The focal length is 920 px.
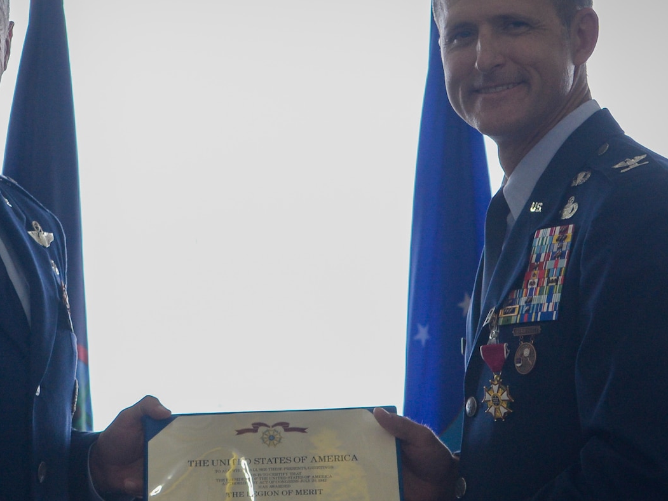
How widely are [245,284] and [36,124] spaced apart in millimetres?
920

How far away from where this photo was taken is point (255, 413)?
1.85 meters

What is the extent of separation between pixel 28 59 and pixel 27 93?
115mm

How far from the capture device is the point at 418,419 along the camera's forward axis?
296 cm

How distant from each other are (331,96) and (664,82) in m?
1.18

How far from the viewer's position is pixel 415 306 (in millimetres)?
3043

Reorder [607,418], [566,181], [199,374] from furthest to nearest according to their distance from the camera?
[199,374] → [566,181] → [607,418]

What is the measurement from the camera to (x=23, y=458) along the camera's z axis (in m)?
1.63

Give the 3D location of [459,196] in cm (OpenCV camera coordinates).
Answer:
(41, -18, 310)

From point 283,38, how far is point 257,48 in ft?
0.34

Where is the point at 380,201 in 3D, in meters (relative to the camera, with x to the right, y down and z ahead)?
(0.16, -0.18, 3.38)

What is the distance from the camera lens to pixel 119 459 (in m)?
1.94

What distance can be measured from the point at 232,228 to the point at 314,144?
43cm

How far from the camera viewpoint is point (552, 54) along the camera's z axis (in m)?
1.91

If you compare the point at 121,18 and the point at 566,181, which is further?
the point at 121,18

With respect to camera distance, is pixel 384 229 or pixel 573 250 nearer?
pixel 573 250

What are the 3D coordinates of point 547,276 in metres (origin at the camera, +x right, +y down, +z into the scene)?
(0.37, 0.05, 1.67)

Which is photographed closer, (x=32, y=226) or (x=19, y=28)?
(x=32, y=226)

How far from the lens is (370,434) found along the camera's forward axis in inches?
72.5

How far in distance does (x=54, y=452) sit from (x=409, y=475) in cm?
75

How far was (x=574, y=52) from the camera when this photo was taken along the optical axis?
1941 millimetres

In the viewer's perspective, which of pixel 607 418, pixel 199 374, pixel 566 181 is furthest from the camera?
pixel 199 374

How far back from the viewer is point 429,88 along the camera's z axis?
3.17m
